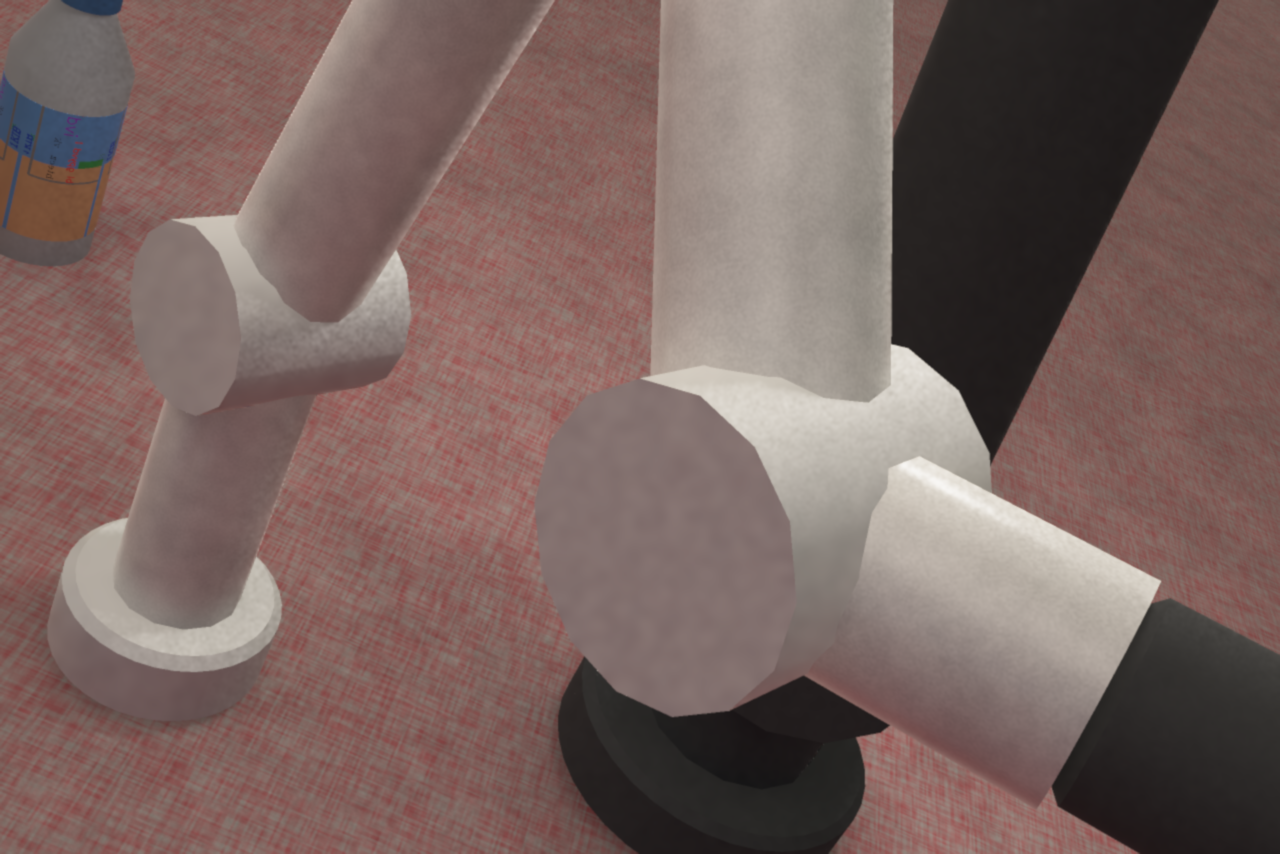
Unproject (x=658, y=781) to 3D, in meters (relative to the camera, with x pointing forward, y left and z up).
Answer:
(0.603, -0.007, -0.139)

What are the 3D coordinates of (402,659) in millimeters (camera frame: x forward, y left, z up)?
(648, 100, -98)

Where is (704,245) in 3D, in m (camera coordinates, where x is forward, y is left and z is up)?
(0.291, -0.012, 0.034)

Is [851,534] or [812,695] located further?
[812,695]

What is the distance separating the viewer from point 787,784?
632mm

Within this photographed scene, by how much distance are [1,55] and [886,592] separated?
0.790 meters

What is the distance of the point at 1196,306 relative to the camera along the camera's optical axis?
4.657ft

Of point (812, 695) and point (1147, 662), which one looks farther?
point (812, 695)

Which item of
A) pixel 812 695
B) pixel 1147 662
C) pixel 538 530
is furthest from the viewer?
pixel 812 695

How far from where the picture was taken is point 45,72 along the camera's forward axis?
699 mm

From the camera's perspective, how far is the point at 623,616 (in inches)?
11.28

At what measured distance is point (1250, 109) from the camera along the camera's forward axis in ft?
7.145

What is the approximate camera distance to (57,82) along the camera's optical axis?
0.700 m

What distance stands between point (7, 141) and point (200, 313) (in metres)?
0.304

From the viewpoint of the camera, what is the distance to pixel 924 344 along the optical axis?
51.3 cm

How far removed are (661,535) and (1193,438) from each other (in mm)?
992

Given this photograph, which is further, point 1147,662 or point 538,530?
point 538,530

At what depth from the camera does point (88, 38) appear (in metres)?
0.701

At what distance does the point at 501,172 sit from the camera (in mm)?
1046

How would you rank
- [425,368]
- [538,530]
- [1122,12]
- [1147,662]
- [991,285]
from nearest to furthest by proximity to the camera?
[1147,662], [538,530], [1122,12], [991,285], [425,368]

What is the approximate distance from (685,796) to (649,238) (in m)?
0.533

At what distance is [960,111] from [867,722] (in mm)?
222

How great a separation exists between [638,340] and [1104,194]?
1.564ft
